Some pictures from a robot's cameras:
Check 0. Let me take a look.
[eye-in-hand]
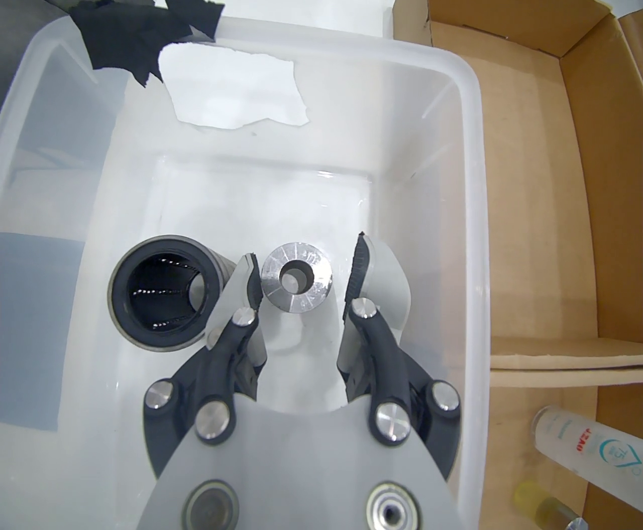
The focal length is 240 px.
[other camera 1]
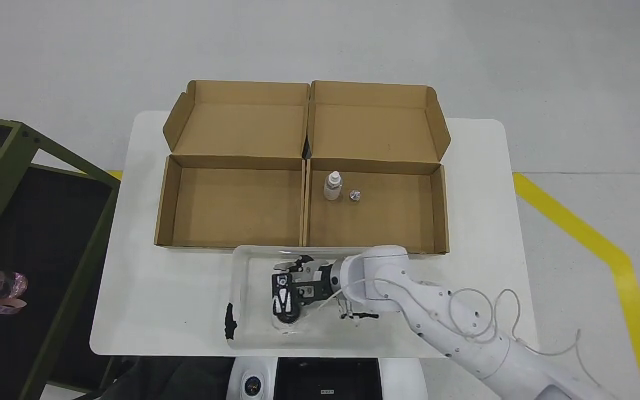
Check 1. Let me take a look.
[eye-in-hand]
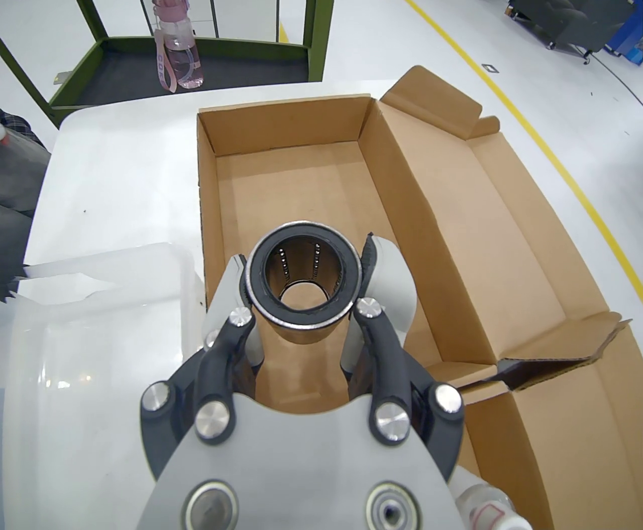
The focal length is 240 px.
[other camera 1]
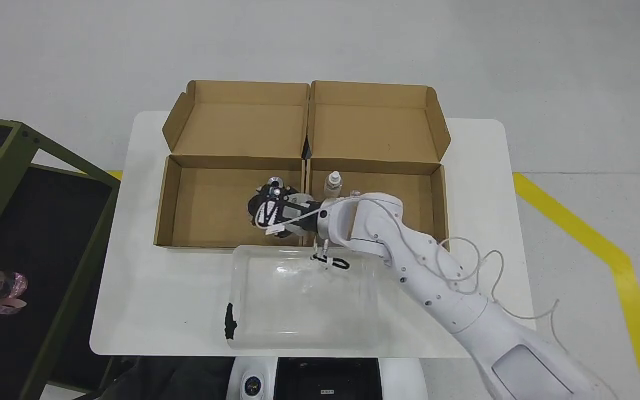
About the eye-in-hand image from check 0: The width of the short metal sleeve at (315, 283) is 4cm.
